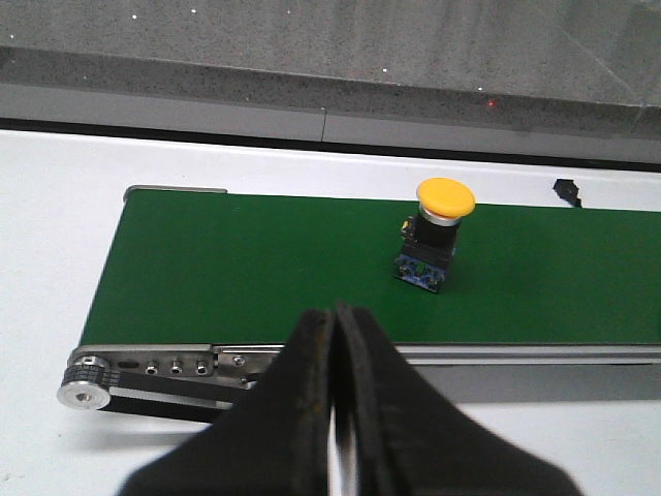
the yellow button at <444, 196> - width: 4 cm.
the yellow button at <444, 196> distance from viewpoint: 32 cm.
